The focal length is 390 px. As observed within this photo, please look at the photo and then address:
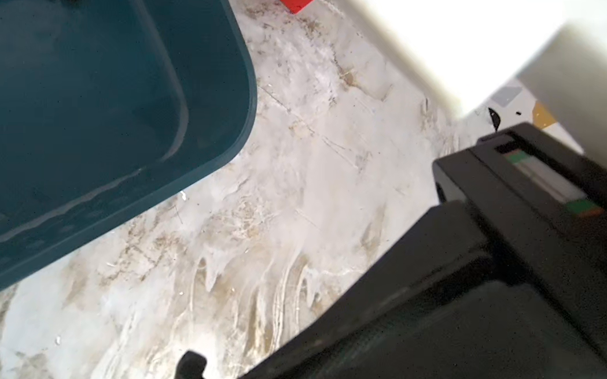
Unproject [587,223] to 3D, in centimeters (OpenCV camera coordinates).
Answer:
(5.5, 0.6, 9.2)

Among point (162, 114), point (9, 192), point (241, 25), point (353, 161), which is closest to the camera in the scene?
point (9, 192)

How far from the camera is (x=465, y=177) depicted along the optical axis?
0.111 m

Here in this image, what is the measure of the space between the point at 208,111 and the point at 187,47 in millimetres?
39

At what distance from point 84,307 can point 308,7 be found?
298 millimetres

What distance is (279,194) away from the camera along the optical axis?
30.6 cm

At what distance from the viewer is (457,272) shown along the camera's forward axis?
3.69 inches

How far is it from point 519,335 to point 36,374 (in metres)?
0.206

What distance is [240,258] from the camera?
0.271 meters

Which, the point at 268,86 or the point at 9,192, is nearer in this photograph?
the point at 9,192

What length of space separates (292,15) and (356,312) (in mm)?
301

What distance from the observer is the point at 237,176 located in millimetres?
280

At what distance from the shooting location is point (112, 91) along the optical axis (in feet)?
0.715

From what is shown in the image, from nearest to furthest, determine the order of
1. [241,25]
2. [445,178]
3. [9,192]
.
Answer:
1. [445,178]
2. [9,192]
3. [241,25]

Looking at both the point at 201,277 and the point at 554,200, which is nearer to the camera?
the point at 554,200

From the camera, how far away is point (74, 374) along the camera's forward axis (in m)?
0.186

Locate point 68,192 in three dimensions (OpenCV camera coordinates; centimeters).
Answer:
(-12.9, 0.2, 19.2)

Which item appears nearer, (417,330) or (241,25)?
(417,330)

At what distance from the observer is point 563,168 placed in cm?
10.7

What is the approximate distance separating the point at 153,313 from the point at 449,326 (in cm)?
18.7

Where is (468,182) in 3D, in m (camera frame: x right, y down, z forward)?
(0.040, -0.002, 0.109)

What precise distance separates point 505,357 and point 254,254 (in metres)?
0.219

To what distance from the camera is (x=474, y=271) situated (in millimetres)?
94
